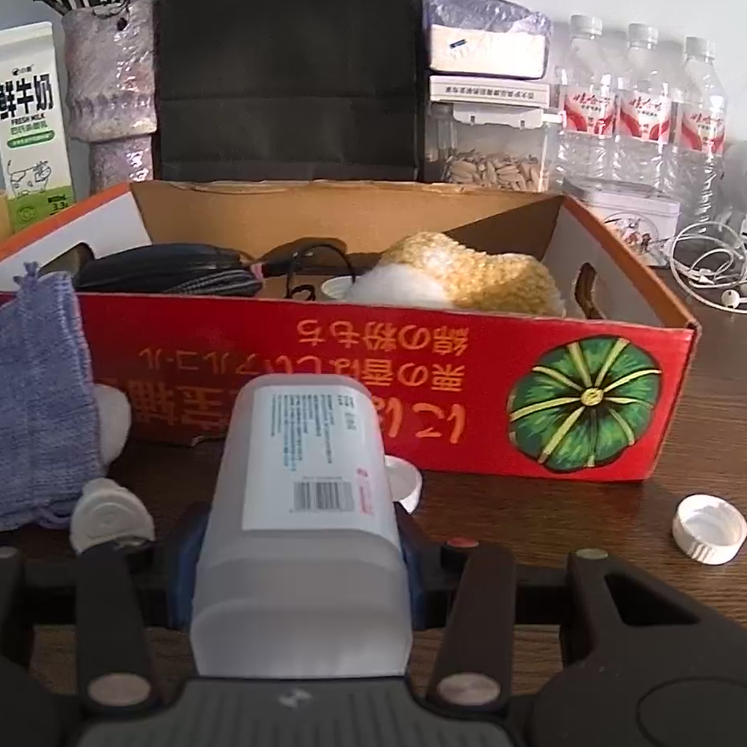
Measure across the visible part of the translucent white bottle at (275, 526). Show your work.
True size ≈ 3.3 cm
Endpoints: (208, 526), (395, 526)
Size in pixels = 395 - 208 = 187 px
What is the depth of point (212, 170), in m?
0.56
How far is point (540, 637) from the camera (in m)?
0.15
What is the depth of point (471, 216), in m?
0.39
